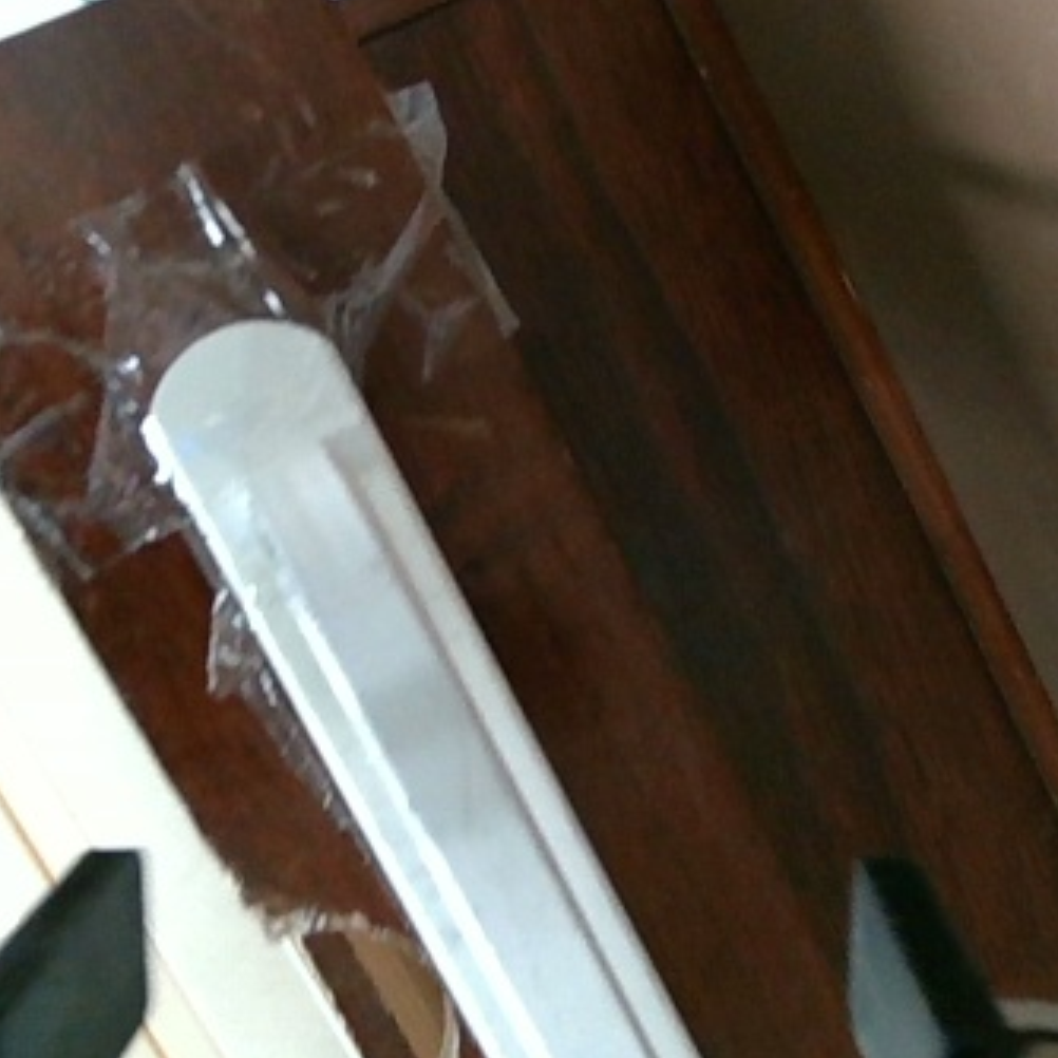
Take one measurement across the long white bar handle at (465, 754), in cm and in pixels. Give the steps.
Actual span ≈ 2.9 cm
Edges: (353, 813), (527, 723)
Span in pixels = √((527 − 353)² + (813 − 723)²) = 196 px
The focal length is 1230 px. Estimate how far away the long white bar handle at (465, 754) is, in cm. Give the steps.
Distance = focal length × actual span ÷ span in pixels = 1230 × 2.9 ÷ 196 = 18.2 cm
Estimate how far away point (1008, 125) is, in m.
0.246
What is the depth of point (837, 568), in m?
0.340
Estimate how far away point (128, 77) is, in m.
0.189
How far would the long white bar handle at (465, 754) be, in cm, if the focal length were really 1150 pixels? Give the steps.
Distance = focal length × actual span ÷ span in pixels = 1150 × 2.9 ÷ 196 = 17.0 cm
